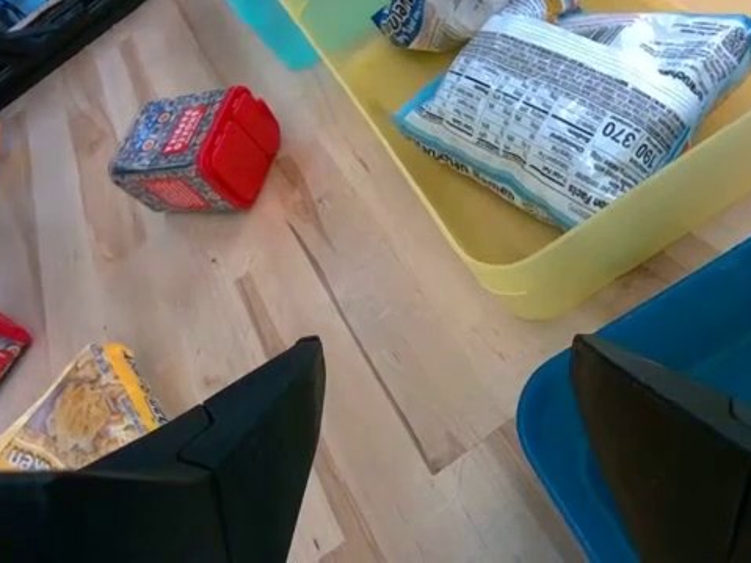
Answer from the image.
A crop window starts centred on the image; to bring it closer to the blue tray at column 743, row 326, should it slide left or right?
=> Right
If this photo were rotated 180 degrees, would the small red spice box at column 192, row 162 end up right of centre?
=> Yes
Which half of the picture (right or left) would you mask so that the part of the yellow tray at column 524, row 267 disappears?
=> Right
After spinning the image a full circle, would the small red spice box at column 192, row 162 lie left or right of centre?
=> Left
